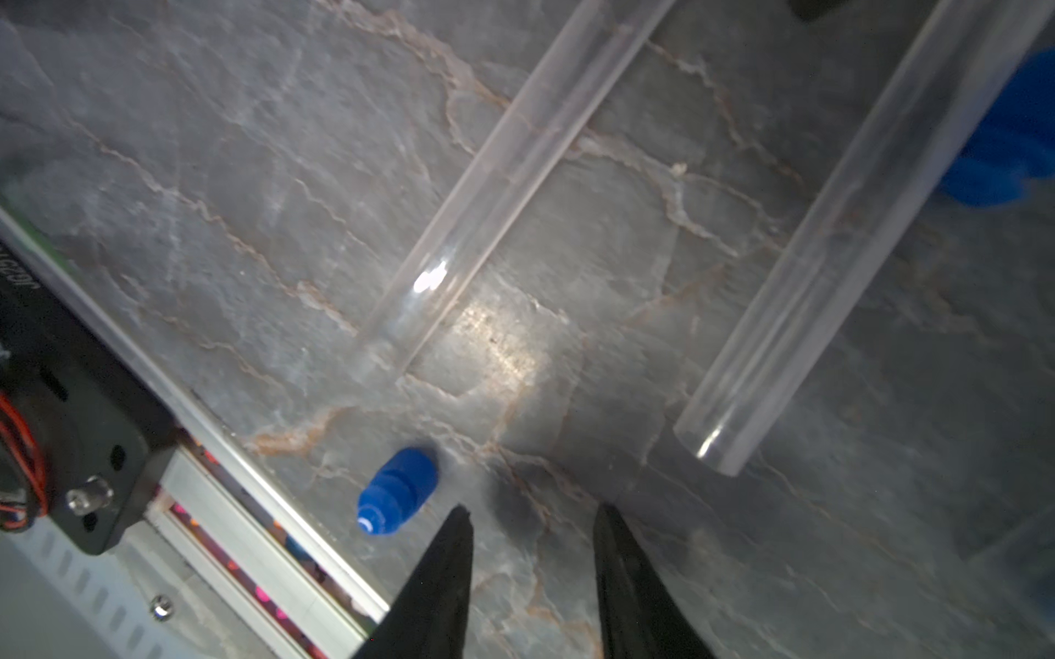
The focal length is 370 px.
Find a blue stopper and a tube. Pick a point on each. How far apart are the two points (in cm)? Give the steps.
Blue stopper: at (401, 486), depth ≈ 10.0 cm
Tube: at (745, 380), depth ≈ 8.6 cm
Offset in the image plane ≈ 9.0 cm
Depth offset = 10.0 - 8.6 = 1.4 cm
Total distance = √(offset in the image plane² + depth offset²) = √(9.0² + 1.4²) = 9.1 cm
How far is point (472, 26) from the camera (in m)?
0.087
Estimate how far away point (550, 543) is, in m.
0.105
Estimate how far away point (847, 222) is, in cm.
7.7
